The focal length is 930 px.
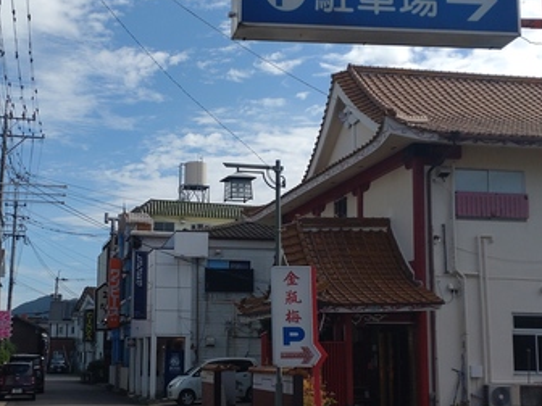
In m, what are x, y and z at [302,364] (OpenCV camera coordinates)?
(0.59, 3.06, 17.63)

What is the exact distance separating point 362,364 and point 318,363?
22.1ft

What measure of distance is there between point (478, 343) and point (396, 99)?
6.56m

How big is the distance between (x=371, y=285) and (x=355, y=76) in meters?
6.81

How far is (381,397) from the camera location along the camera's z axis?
23160 millimetres

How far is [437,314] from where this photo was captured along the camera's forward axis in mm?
20740

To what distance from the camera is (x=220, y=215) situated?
215 feet

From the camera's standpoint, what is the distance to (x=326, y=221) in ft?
73.2

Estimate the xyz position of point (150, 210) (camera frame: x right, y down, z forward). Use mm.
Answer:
(-8392, 506, 64778)

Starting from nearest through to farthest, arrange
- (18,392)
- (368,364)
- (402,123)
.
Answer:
(402,123) < (368,364) < (18,392)

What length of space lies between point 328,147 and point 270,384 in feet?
34.2

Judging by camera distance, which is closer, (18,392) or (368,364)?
(368,364)

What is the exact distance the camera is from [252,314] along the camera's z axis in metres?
22.8

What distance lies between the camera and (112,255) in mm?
48208

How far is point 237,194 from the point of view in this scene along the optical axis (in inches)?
2032

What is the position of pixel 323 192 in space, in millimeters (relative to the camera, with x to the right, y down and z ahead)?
(1487, -294, 27071)

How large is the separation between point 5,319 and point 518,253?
22.8 m

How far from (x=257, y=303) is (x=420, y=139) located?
19.4ft

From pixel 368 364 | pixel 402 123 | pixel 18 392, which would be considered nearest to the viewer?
pixel 402 123

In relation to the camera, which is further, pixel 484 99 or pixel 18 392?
pixel 18 392

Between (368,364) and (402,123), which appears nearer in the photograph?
(402,123)

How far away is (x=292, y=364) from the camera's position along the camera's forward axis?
57.7 feet

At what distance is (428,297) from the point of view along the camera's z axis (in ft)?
66.1
